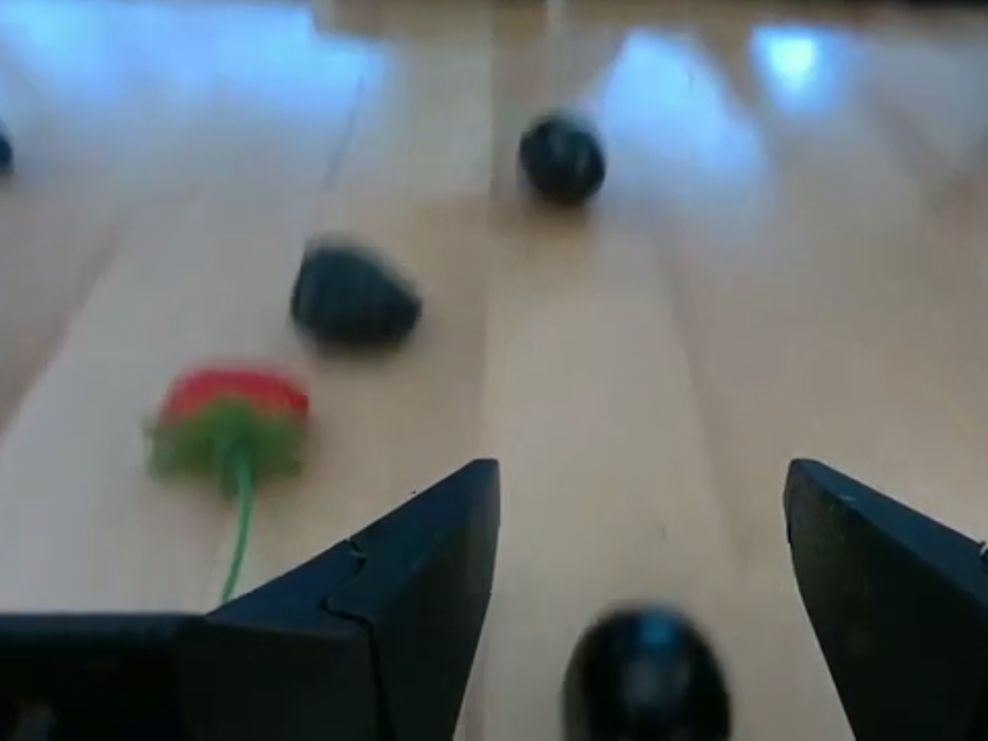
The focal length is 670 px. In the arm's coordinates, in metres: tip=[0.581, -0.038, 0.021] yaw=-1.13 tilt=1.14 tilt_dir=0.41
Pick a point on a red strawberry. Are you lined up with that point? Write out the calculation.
Red strawberry: at (227, 414)
Where the gripper would land if lowered vertically: (631, 566)
Gap right in the picture ≈ -0.076 m
Gap up in the picture ≈ 0.017 m
Picture right, in the arm's axes = (cos(yaw), sin(yaw)) = (cos(-1.13), sin(-1.13)) = (0.427, -0.904)
Picture up, in the arm's axes = (-sin(yaw), cos(yaw)) = (0.904, 0.427)
Move = gap right · picture right + gap up · picture up = -0.076 · (0.427, -0.904) + 0.017 · (0.904, 0.427) = (-0.017, 0.076) m
Target = tip + move = (0.581, -0.038) + (-0.017, 0.076) = (0.564, 0.038) m
Length of the move = √((-0.017)² + 0.076²) = 0.078 m
Lined up (within 0.02 m)? 0.078 ≥ 0.02, so no
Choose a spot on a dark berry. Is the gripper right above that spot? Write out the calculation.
Dark berry: at (643, 674)
Where the gripper would land if lowered vertically: (631, 566)
Gap right in the picture ≈ -0.002 m
Gap up in the picture ≈ -0.027 m
Picture right, in the arm's axes = (cos(yaw), sin(yaw)) = (cos(-1.13), sin(-1.13)) = (0.427, -0.904)
Picture up, in the arm's axes = (-sin(yaw), cos(yaw)) = (0.904, 0.427)
Move = gap right · picture right + gap up · picture up = -0.002 · (0.427, -0.904) + (-0.027) · (0.904, 0.427) = (-0.025, -0.010) m
Target = tip + move = (0.581, -0.038) + (-0.025, -0.010) = (0.556, -0.048) m
Length of the move = √((-0.025)² + (-0.010)²) = 0.027 m
Lined up (within 0.02 m)? 0.027 ≥ 0.02, so no
